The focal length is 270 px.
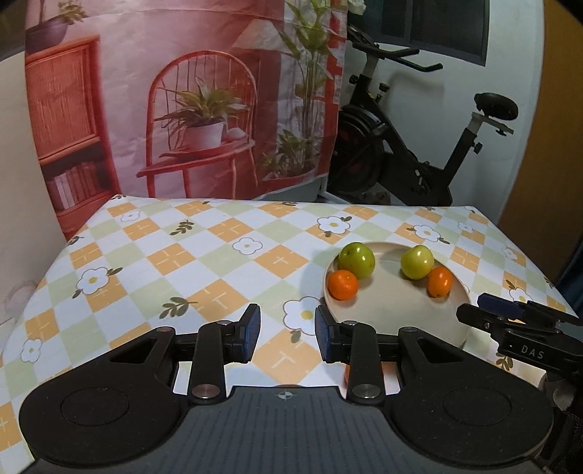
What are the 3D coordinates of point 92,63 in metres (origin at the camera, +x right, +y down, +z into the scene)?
(-0.487, -0.459, 0.436)

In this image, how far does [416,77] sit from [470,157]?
52.3cm

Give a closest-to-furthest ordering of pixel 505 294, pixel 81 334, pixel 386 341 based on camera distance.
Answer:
pixel 386 341 < pixel 81 334 < pixel 505 294

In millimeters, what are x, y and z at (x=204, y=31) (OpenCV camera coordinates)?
(-242, -644, 600)

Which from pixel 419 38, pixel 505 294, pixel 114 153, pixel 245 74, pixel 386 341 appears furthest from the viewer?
pixel 419 38

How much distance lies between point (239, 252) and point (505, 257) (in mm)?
500

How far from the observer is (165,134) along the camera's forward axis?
0.71 meters

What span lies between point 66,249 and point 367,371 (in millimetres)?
499

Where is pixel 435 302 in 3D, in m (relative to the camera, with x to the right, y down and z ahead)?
(0.197, 0.074, 0.315)

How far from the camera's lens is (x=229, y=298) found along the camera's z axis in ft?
1.04

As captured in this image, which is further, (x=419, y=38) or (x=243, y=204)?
(x=419, y=38)

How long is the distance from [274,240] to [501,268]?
0.41 metres

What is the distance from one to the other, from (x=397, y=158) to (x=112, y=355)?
135.8 centimetres

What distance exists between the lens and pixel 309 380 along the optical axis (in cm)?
23.8

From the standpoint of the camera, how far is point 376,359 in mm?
73

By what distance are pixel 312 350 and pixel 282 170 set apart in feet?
3.25

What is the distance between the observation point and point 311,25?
83.6 centimetres

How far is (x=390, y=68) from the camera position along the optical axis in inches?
48.22

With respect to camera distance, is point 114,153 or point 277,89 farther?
point 277,89

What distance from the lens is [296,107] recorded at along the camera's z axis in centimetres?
102.5

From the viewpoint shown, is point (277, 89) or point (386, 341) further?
point (277, 89)

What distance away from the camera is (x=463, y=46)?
3.068ft

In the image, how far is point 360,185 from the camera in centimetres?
141.1
